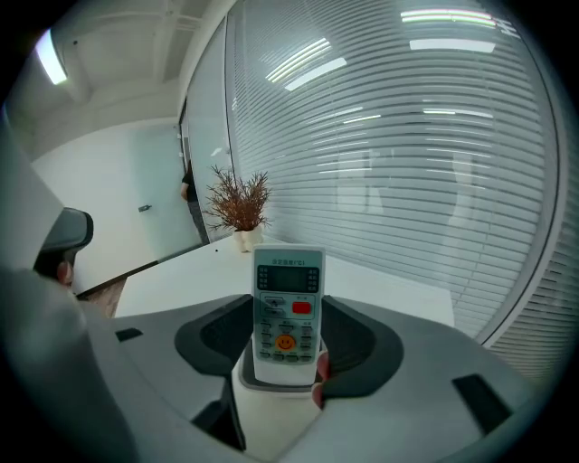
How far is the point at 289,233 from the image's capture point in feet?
1.74

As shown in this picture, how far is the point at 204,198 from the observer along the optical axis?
3.941 ft

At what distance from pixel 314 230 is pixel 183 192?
2.27m

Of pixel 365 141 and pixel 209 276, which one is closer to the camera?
pixel 365 141

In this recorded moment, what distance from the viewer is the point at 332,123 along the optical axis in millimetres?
288

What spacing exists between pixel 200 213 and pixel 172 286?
1920mm

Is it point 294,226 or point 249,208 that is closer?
point 249,208

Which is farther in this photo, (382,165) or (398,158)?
(382,165)

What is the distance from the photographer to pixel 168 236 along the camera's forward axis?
6.020 ft

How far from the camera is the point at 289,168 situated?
0.43 metres

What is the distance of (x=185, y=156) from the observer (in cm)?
178.9

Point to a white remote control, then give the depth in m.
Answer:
[288, 307], 0.090 m

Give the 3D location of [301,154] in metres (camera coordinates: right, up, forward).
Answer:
(0.034, 0.223, 0.380)

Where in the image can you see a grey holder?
[271,386]

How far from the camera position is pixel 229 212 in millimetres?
411

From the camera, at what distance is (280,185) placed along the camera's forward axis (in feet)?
1.58

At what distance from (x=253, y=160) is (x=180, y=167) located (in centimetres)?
222.1

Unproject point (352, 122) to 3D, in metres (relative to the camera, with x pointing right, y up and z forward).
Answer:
(0.146, 0.248, 0.257)

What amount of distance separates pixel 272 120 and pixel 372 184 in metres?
0.39
